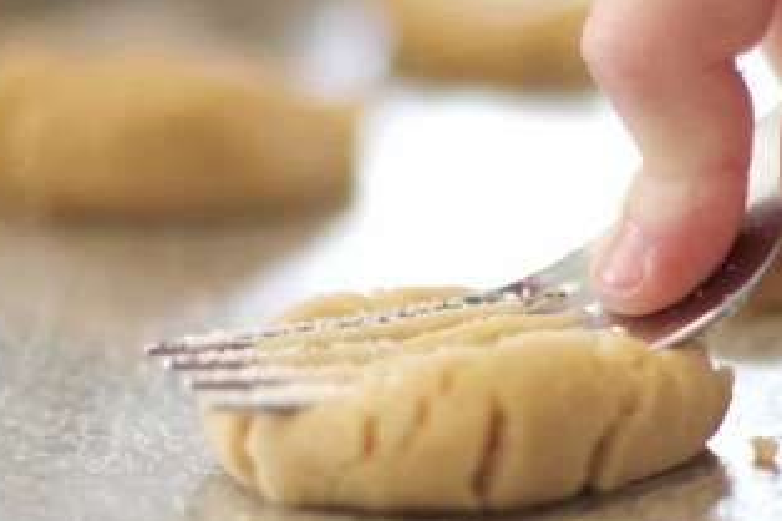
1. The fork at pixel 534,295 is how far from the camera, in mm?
424 mm
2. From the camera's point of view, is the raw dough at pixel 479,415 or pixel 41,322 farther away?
pixel 41,322
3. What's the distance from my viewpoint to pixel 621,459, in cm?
40.0 cm
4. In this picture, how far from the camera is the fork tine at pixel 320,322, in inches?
16.4 in
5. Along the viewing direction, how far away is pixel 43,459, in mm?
422 mm
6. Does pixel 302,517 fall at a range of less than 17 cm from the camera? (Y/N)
N
